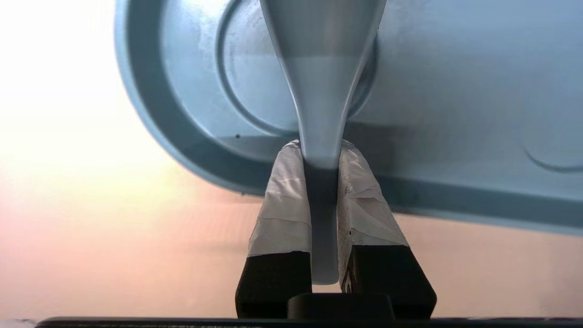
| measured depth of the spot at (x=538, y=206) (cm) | 16 |
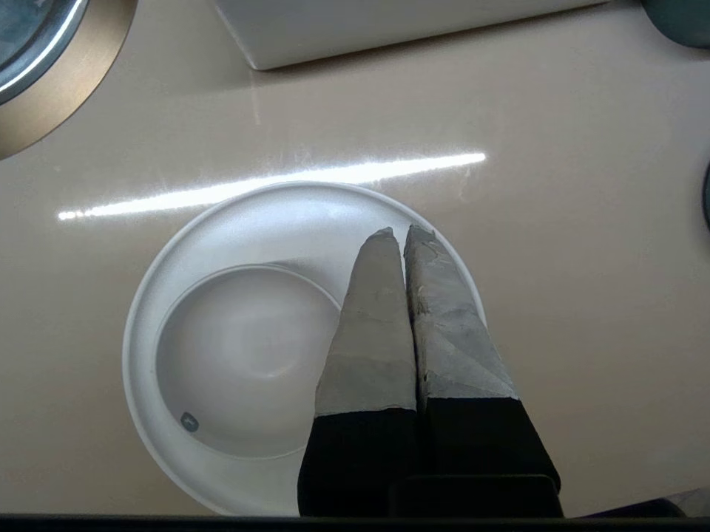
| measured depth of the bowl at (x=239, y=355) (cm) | 33 |
